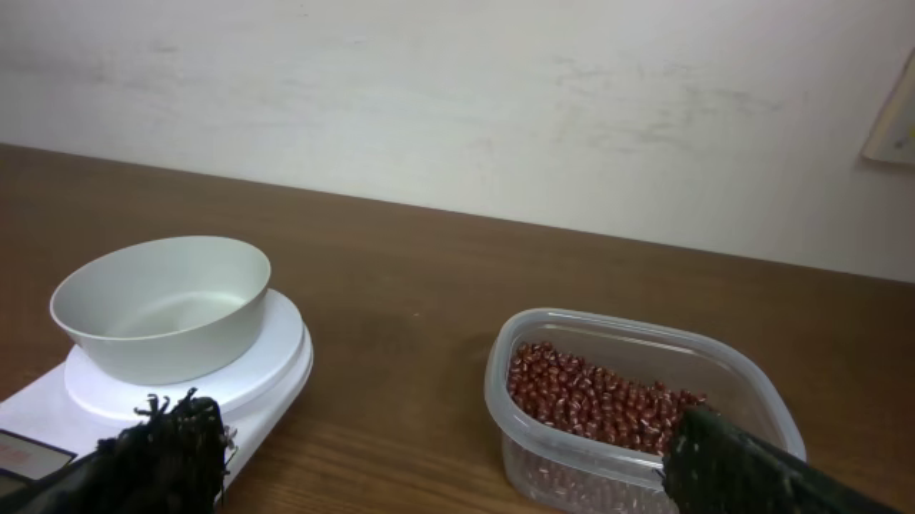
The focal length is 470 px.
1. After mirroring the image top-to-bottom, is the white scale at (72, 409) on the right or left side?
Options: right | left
left
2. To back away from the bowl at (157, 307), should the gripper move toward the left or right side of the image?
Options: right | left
right
